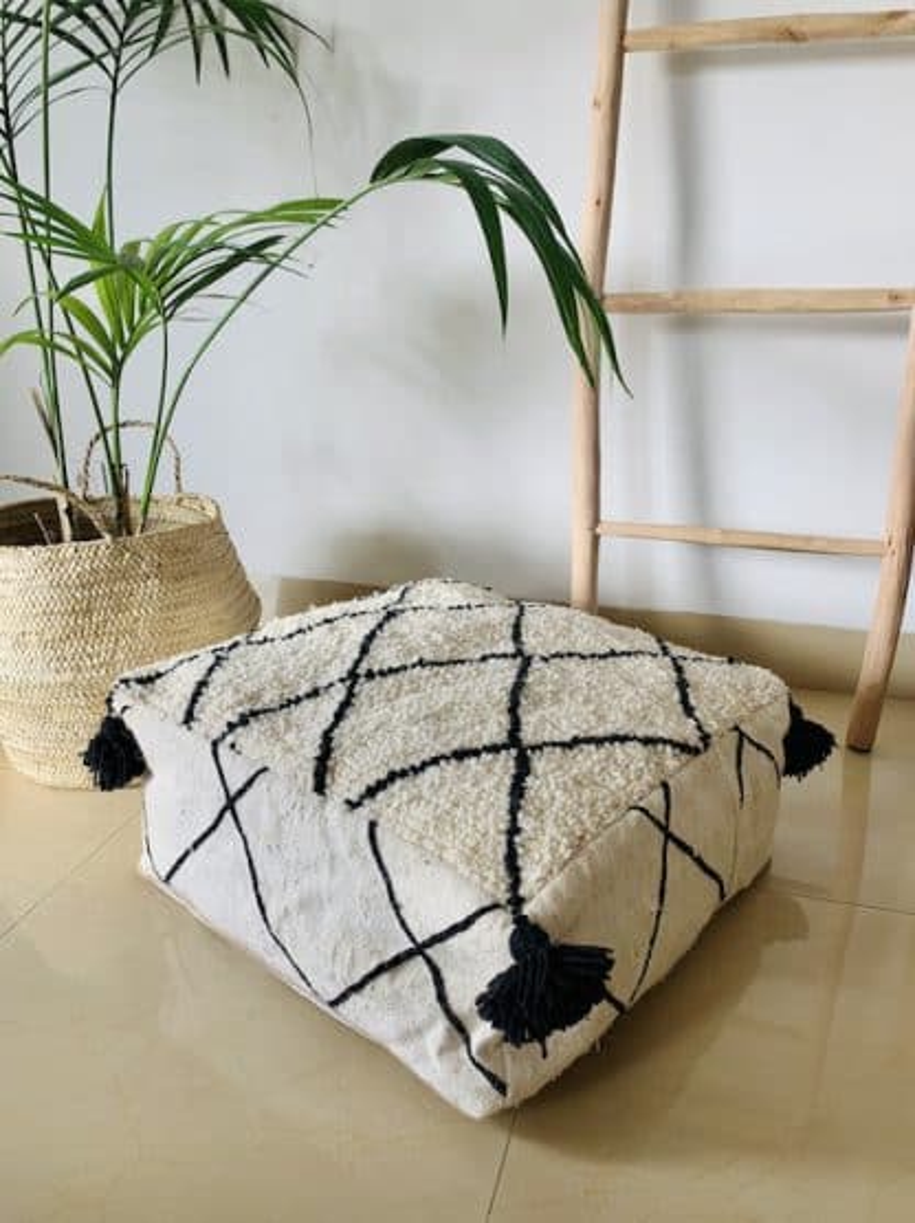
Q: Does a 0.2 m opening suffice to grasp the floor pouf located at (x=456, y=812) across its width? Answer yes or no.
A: no
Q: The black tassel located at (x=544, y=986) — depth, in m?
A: 1.78 m
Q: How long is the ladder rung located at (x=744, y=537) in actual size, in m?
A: 0.41 m
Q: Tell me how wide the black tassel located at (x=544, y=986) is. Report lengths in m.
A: 0.14 m
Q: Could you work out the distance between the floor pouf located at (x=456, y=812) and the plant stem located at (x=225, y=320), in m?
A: 0.84 m
